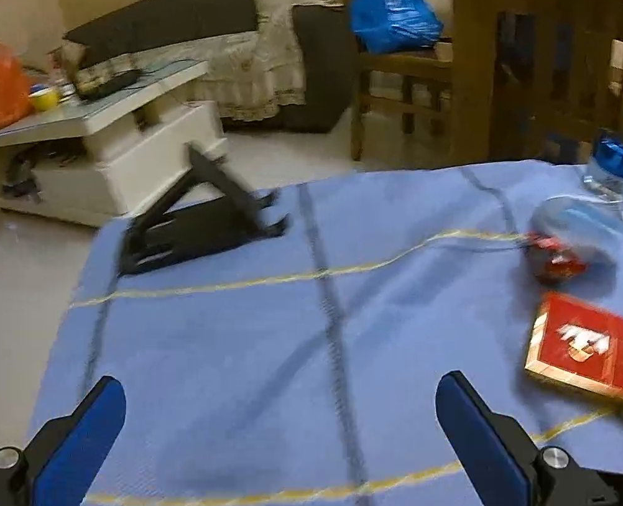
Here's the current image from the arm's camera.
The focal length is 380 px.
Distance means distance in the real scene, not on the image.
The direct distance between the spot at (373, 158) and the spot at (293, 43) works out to 60 cm.
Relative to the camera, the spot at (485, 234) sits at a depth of 29 cm.
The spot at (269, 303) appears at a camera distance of 26 cm.
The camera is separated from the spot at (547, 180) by 34 cm.
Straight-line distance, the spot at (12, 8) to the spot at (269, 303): 370 cm.
